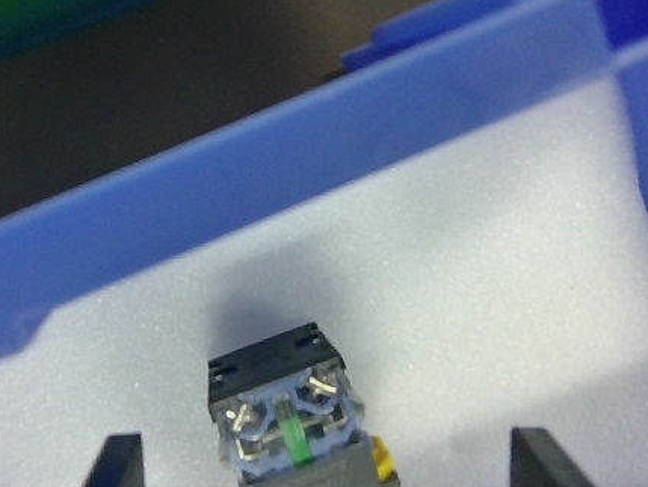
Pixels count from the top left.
From the camera's viewpoint, the farther of the spot at pixel (x=313, y=263) and the spot at pixel (x=21, y=310) is the spot at pixel (x=313, y=263).
The distance from the camera to the spot at pixel (x=378, y=138) comes out to eight centimetres.
The spot at pixel (x=500, y=188) has a depth from the camera of twenty centimetres.
The z-distance from the camera to the spot at pixel (x=532, y=365) is twenty-one centimetres.
